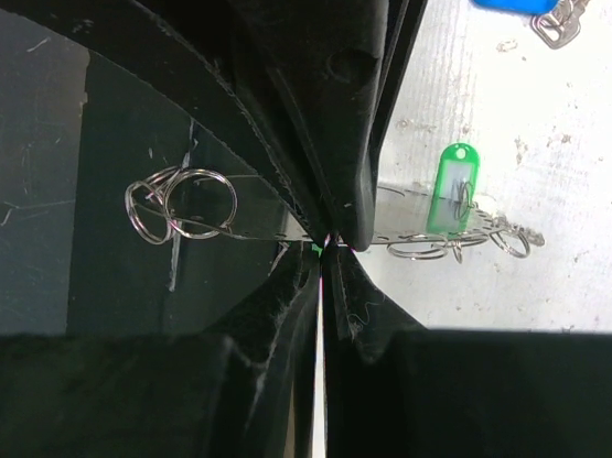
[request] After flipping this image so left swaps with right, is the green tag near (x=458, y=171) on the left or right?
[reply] left
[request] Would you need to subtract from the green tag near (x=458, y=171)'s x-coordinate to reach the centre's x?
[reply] yes
